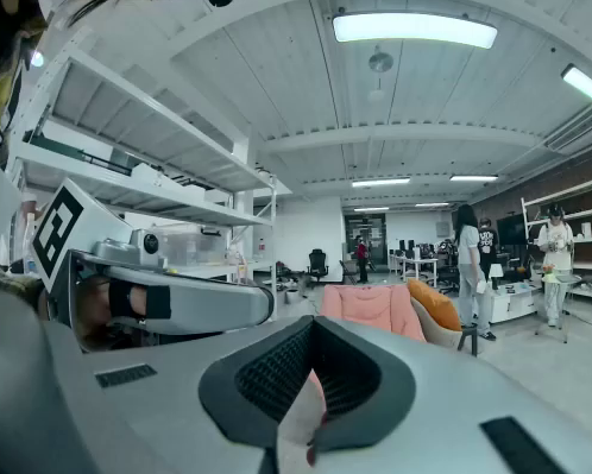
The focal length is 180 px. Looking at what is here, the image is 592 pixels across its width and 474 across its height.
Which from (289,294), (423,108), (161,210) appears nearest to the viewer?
(161,210)

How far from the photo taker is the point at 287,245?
17.531 ft

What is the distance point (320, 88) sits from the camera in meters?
1.602

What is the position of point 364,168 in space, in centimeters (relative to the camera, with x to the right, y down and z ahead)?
(148.3, -150.9, 355.7)

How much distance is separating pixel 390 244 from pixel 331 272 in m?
2.007

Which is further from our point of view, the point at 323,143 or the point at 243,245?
the point at 323,143

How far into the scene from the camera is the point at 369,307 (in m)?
1.150

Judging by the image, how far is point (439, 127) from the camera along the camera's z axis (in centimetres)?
184.0

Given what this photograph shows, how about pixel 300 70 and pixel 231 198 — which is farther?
pixel 231 198

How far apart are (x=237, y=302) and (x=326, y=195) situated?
512.1 centimetres

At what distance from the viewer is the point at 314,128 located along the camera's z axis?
7.760ft

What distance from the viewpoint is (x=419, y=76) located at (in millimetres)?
1196

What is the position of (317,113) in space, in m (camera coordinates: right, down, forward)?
(0.261, -1.621, 2.027)

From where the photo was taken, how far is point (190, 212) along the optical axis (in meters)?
1.230

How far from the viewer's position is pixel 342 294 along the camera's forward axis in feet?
4.133

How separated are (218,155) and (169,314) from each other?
4.478ft

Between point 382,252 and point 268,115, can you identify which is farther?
point 382,252

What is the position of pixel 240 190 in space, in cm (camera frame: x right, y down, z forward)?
(-67.4, -55.2, 209.1)

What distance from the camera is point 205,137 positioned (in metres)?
1.002

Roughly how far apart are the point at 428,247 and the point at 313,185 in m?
3.478

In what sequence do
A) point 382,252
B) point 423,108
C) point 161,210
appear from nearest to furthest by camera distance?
point 161,210
point 423,108
point 382,252

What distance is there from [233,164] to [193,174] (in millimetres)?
494

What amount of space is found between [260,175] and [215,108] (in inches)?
37.99
